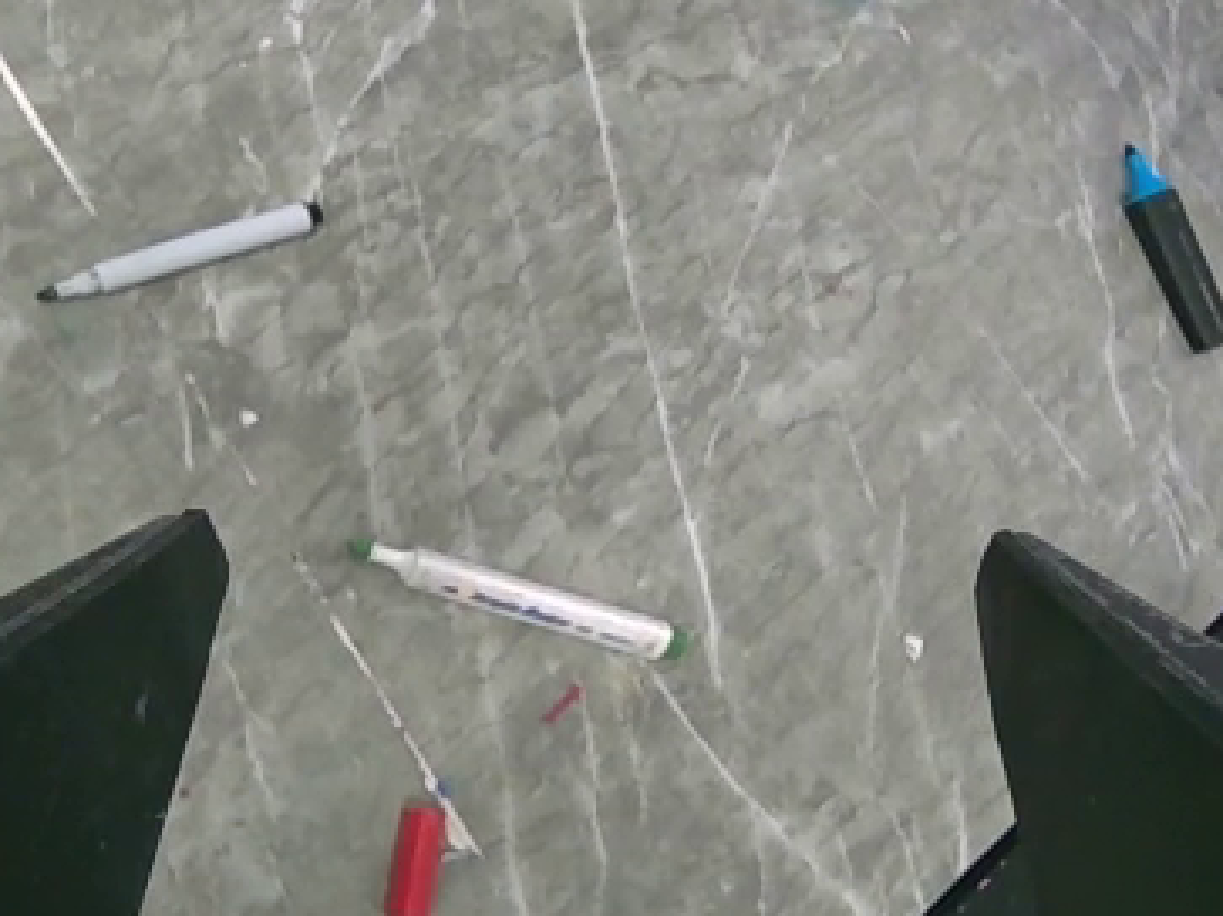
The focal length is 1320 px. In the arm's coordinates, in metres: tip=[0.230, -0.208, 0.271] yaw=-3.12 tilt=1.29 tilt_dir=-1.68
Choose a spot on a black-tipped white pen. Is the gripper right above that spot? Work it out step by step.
Black-tipped white pen: pixel (298, 220)
Spot straight below the gripper: (229, 770)
Error right in the image ≈ -0.003 m
Error up in the image ≈ 0.166 m
Image right, in the arm's axes = (cos(yaw), sin(yaw)) = (cos(-3.12), sin(-3.12)) = (-1.000, -0.022)
Image up, in the arm's axes = (-sin(yaw), cos(yaw)) = (0.022, -1.000)
Move = error right * image right + error up * image up = -0.003 * (-1.000, -0.022) + 0.166 * (0.022, -1.000) = (0.007, -0.166) m
New position = tip + move = (0.230, -0.208) + (0.007, -0.166) = (0.237, -0.374) m
Distance to move = sqrt(0.007^2 + (-0.166)^2) = 0.166 m
Lined up (within 0.02 m)? 0.166 >= 0.02, so no
